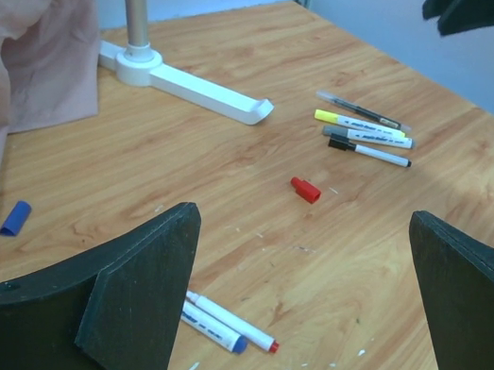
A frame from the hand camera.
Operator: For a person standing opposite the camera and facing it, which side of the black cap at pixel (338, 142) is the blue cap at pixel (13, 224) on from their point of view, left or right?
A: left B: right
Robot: B
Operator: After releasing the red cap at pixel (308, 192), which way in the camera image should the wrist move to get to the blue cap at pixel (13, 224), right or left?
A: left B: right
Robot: A
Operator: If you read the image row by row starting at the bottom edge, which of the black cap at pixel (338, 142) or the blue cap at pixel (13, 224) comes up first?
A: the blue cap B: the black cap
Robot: A
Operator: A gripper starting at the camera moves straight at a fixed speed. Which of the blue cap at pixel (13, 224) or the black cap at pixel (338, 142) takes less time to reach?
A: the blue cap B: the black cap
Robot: A
